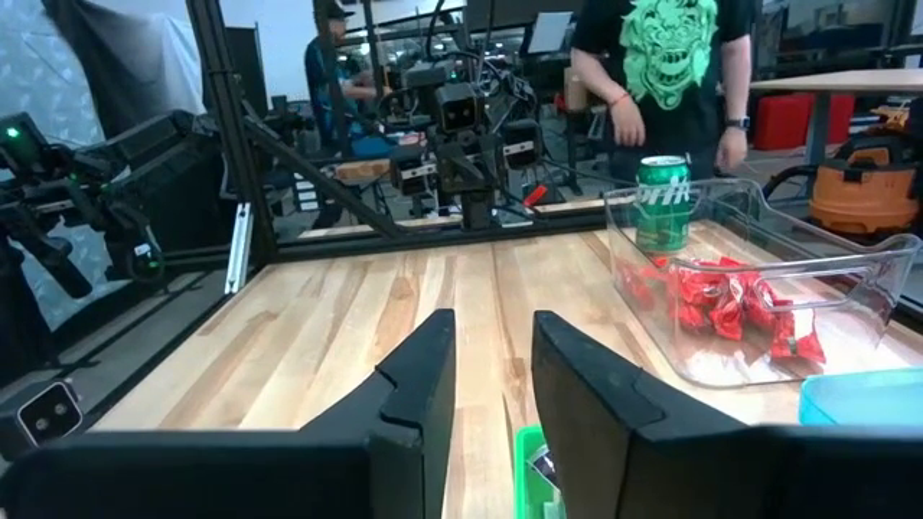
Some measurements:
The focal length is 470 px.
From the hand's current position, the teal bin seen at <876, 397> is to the right.
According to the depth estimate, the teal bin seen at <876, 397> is 259 mm from the camera.
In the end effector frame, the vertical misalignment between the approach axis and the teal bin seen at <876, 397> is 108 mm down.
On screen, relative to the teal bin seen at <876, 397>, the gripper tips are higher.
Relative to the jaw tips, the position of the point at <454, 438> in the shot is lower.
